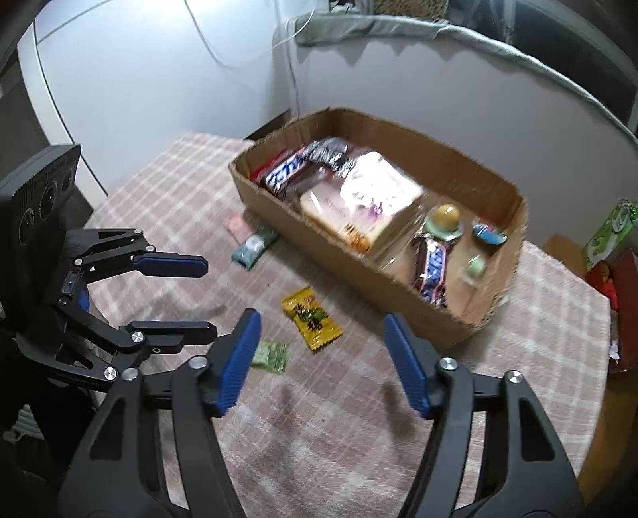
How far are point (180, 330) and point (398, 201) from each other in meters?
0.198

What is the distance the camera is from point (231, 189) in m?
0.295

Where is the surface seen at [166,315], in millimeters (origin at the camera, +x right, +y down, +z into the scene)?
(-148, 62, 199)

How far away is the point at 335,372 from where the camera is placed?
16.7 centimetres

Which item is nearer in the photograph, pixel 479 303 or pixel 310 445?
pixel 310 445

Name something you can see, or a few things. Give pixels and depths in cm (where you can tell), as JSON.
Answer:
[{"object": "yellow packet", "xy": [313, 318], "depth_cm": 18.6}, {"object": "pink packet", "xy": [235, 221], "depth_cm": 25.6}, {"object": "teal packet", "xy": [255, 243], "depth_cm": 23.6}, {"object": "cardboard box", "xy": [359, 259], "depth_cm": 14.7}, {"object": "green candy", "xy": [273, 355], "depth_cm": 17.5}, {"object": "green carton", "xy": [610, 227]}]

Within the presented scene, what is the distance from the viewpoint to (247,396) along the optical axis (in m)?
0.157

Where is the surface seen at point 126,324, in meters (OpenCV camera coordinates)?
(-0.205, 0.077, 0.192)

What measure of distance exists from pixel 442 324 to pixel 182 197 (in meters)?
0.337

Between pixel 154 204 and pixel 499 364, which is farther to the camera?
pixel 154 204

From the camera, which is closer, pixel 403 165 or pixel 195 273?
pixel 195 273

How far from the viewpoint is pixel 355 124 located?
10.99 inches

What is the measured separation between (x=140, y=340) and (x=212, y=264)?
139 mm

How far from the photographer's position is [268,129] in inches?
30.57

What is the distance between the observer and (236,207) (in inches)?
10.85

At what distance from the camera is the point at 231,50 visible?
0.429m

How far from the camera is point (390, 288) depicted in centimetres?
14.4

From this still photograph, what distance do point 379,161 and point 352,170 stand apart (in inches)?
1.52
